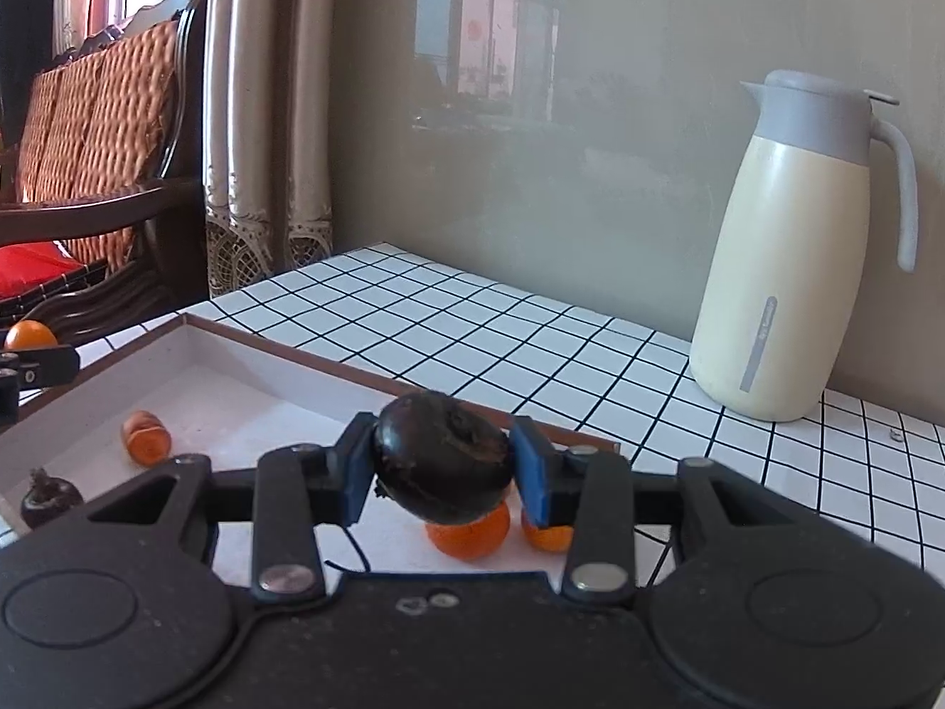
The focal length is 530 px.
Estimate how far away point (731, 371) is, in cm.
37.6
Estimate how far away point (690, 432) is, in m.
0.36
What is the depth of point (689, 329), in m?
0.51
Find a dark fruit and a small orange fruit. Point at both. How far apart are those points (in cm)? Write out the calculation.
Dark fruit: at (444, 462), depth ≈ 11.6 cm
Small orange fruit: at (463, 542), depth ≈ 24.2 cm
Offset across the image ≈ 8.2 cm
Depth offset = 24.2 − 11.6 = 12.6 cm
Distance = √(offset across the image² + depth offset²) = √(8.2² + 12.6²) = 15.0 cm
